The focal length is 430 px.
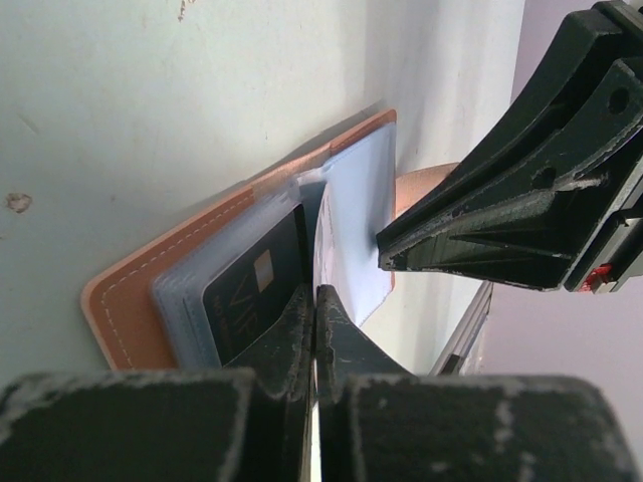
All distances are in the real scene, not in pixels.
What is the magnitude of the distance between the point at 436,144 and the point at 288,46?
0.172m

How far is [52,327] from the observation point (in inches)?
3.50

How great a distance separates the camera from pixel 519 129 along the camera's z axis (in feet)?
0.555

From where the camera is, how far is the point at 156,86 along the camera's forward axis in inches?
3.89

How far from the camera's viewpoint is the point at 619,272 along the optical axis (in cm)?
17.5

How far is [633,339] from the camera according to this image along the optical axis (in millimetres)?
580

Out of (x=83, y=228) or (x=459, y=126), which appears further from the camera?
(x=459, y=126)

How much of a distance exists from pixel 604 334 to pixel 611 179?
0.558 m

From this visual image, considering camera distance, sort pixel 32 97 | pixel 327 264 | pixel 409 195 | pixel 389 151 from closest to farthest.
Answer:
pixel 32 97 → pixel 327 264 → pixel 389 151 → pixel 409 195

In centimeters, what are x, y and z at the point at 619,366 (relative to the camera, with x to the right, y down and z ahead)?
(41.7, 17.5, 60.1)

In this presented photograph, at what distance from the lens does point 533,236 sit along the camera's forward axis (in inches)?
7.13

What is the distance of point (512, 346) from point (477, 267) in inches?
21.74

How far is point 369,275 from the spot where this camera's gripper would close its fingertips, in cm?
6.3

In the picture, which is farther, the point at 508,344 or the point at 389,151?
the point at 508,344

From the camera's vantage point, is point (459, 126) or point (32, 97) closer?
point (32, 97)

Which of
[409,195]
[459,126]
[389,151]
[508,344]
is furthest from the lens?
[508,344]

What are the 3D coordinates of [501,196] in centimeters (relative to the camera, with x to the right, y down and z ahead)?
(6.9, -1.7, 16.4)

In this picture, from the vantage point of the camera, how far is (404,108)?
0.228 metres

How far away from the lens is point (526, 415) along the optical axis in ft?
0.103

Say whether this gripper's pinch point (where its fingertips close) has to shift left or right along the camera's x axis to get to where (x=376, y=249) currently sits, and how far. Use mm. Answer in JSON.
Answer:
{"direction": "right", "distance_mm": 28}

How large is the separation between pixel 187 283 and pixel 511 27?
0.442 meters

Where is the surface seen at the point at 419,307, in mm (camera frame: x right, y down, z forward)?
(75, 51, 331)

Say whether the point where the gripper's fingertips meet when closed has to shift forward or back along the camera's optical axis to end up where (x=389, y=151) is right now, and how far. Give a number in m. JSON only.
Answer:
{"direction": "forward", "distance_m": 0.052}

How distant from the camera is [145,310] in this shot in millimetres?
104

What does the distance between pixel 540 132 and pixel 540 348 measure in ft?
1.921

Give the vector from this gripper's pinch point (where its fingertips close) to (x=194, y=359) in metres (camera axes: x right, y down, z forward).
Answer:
(-0.029, 0.011, -0.042)

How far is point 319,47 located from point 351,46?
0.91 inches
